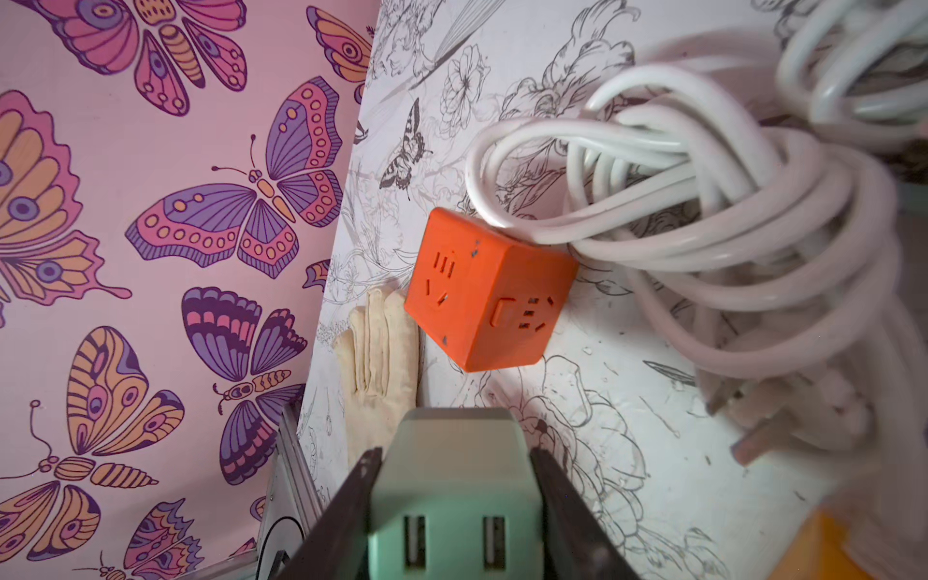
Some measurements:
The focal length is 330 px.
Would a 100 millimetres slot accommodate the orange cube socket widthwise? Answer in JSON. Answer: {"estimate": true}
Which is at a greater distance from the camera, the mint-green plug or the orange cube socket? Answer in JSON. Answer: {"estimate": "orange cube socket"}
